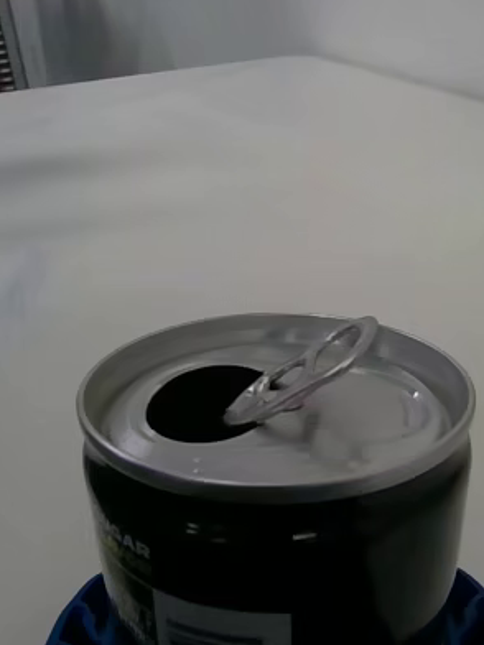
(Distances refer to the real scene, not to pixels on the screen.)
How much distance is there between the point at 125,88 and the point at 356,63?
0.971 ft

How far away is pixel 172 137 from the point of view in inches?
23.26

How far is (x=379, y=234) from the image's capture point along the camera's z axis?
389 millimetres

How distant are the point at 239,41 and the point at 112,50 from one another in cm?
73.0

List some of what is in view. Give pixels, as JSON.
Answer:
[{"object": "can", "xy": [277, 515]}]

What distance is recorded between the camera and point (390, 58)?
2.557 ft

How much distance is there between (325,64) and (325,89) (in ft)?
0.469

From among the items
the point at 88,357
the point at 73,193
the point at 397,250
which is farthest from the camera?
the point at 73,193

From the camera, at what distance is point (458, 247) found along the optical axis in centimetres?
37.0

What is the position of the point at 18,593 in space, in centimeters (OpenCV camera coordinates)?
(-6.4, 7.8, 18.5)

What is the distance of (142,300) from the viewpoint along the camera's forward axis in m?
0.333

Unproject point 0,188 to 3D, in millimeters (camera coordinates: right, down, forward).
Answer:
(-179, -99, 495)

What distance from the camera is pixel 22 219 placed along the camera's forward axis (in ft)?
1.442

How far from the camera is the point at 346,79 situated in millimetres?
779

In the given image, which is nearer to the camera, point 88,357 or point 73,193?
point 88,357

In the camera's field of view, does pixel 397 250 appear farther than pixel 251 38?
No

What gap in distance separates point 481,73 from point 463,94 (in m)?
0.034

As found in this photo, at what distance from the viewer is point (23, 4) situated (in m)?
2.527
